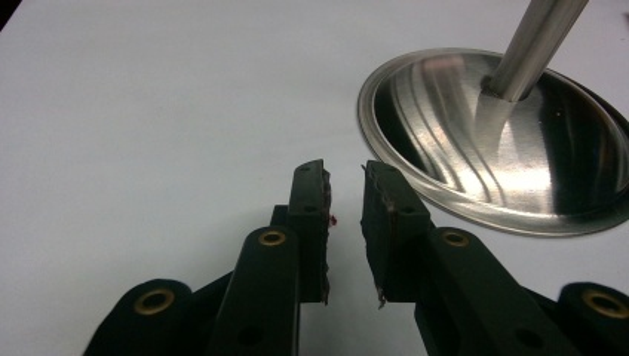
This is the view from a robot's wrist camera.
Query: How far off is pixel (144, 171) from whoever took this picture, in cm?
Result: 15.3 centimeters
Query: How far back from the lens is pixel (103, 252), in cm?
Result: 12.6 centimeters
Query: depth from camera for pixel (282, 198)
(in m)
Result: 0.144 meters
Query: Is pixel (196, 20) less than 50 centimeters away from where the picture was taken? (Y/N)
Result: Y
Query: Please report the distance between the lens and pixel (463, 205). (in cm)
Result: 13.9 centimeters
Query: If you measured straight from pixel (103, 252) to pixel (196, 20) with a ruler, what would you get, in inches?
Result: 7.9 inches
